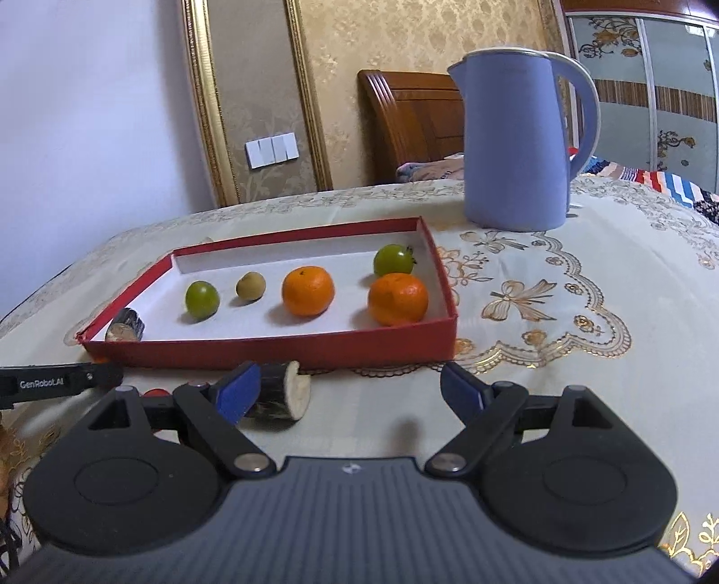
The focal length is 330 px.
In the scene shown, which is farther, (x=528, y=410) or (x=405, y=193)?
(x=405, y=193)

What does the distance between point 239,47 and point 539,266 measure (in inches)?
42.08

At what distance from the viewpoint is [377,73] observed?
1.133 metres

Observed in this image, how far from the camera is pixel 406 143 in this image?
1.204m

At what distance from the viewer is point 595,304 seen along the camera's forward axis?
21.9 cm

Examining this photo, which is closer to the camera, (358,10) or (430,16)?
(358,10)

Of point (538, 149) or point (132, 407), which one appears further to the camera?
point (538, 149)

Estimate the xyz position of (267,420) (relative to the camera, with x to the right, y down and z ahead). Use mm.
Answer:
(-49, 80, 183)

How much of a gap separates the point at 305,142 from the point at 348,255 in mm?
857

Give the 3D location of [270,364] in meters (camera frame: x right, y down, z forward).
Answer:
(-0.045, 0.045, 0.181)

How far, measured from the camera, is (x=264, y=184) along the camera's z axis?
3.427 ft

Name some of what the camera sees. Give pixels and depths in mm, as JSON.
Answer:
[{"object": "blue kettle", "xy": [517, 144], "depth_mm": 336}, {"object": "embroidered tablecloth", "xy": [562, 315], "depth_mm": 216}]

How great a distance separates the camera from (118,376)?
0.711 feet

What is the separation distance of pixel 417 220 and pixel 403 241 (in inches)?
1.06

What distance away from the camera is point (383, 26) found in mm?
1121

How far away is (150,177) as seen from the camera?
2.934ft

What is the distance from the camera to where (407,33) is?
3.907ft

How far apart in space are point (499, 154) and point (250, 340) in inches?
13.57
